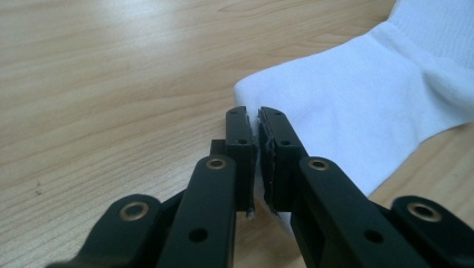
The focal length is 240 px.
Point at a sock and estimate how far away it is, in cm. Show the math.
Location: (369, 96)
Edge pixels: (349, 42), (407, 157)
Size in pixels = sqrt((407 - 349)^2 + (157 - 42)^2) = 129 px
Real size: about 8.8 cm
Distance from the camera = focal length * real size / size in pixels = 240 * 8.8 / 129 = 16.4 cm
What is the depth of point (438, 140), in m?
0.156
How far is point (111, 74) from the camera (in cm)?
14.2
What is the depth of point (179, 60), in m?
0.155
